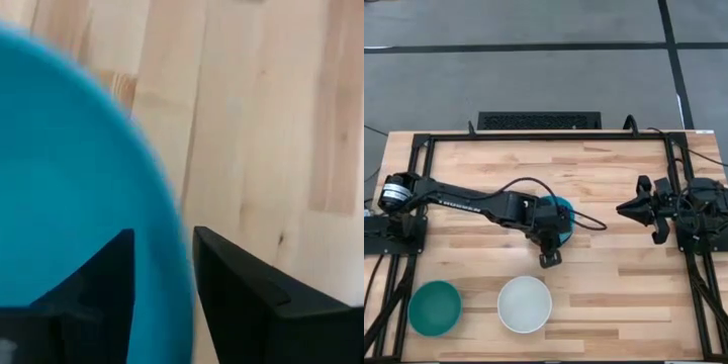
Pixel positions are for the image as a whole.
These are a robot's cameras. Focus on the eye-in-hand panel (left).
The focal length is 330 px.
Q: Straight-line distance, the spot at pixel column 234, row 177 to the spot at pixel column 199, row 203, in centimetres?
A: They're about 3.3 cm apart.
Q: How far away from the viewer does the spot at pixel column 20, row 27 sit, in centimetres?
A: Close to 21.5 cm.
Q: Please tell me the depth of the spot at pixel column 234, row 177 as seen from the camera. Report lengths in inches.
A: It's 9.6 in away.
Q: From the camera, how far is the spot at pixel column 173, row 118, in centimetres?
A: Approximately 23.8 cm.
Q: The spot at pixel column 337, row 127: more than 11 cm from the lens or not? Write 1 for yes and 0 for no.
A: 1
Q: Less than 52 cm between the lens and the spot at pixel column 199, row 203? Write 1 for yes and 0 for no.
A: 1
